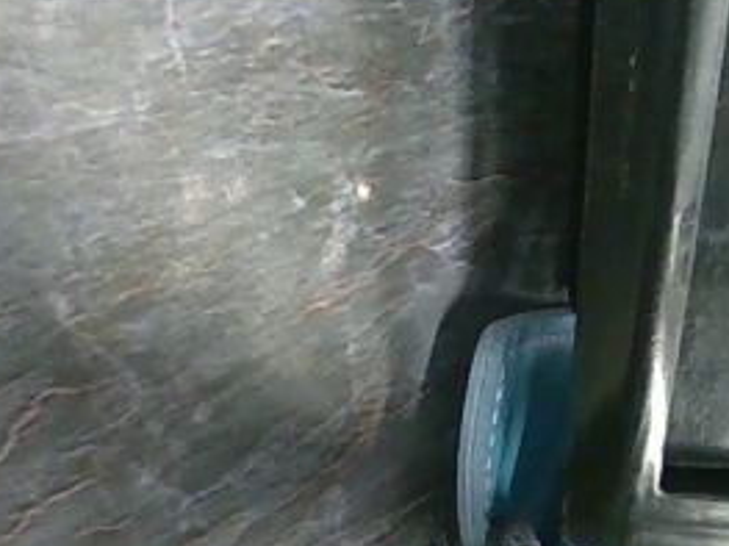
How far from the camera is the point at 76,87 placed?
0.090 m

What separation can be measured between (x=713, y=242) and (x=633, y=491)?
0.103 feet

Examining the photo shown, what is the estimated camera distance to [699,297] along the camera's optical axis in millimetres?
110

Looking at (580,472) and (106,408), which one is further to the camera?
(580,472)

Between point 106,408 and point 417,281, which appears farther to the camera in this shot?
point 417,281

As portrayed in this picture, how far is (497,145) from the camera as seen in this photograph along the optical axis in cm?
12.7

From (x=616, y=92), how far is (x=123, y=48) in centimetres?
4.5

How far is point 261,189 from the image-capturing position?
10.7cm

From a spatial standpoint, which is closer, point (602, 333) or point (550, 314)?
point (602, 333)

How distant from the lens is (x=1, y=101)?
0.087 metres

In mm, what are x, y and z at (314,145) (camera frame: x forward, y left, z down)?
(109, 4, -12)

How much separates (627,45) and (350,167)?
0.030m

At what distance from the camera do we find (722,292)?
0.109 metres

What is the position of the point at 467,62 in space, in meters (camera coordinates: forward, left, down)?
(0.118, -0.011, -0.022)

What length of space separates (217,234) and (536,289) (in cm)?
5.4

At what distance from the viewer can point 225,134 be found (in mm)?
101

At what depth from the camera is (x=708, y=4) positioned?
94 mm

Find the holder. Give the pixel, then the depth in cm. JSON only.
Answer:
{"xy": [511, 425], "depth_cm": 14.8}
